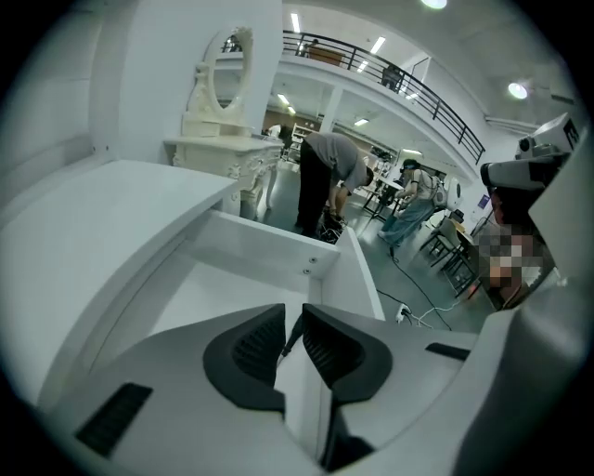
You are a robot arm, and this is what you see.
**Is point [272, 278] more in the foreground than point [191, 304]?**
No.

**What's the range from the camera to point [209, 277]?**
Approximately 20 centimeters.

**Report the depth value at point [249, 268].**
Approximately 24 centimeters.

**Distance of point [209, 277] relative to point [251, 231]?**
Approximately 10 centimeters.

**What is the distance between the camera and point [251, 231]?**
Approximately 22 centimeters.

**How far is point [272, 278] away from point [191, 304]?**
Approximately 13 centimeters.

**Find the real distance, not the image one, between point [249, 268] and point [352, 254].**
Approximately 17 centimeters.

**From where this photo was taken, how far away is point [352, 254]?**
Approximately 19 centimeters.

